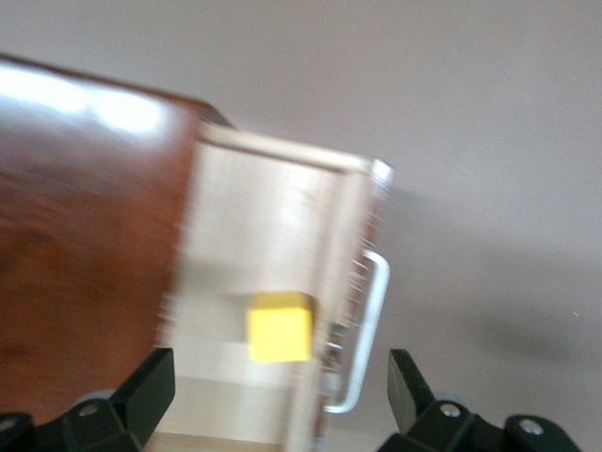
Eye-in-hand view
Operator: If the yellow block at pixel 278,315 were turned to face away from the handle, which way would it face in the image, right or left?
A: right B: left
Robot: B
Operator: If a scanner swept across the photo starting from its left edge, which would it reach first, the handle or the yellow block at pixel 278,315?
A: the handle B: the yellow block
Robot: B
